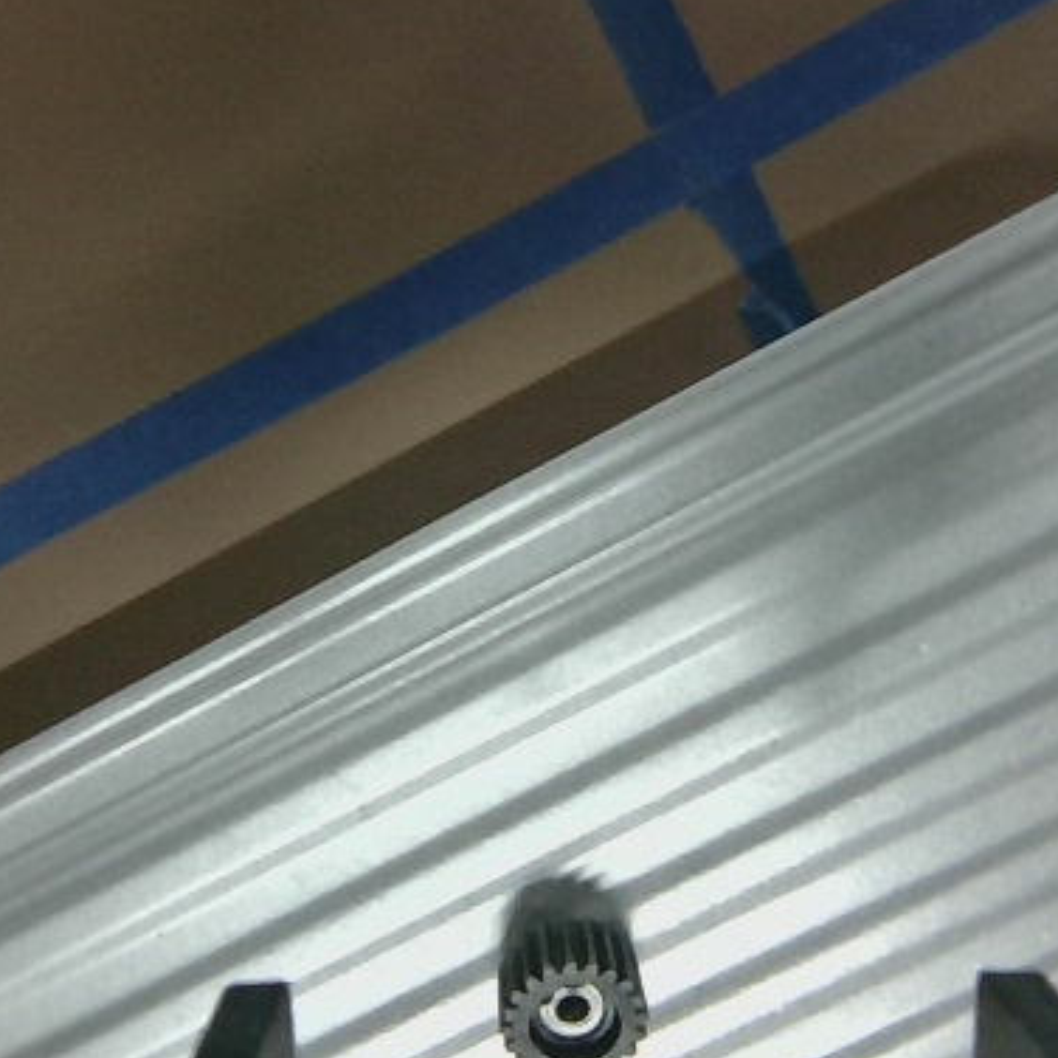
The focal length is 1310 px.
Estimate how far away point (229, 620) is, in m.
0.189
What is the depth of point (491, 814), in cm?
19.4
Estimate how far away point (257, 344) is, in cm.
18.1
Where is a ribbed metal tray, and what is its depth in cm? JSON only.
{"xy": [972, 637], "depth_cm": 18.9}
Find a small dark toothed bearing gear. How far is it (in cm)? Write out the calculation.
Position in the image: (572, 997)
Edge pixels: (500, 998), (637, 967)
Apparent size = √((637 − 500)² + (998 − 967)²) = 140 px
Real size ≈ 2.1 cm
Distance = focal length × real size ÷ apparent size = 1310 × 2.1 ÷ 140 = 19.6 cm
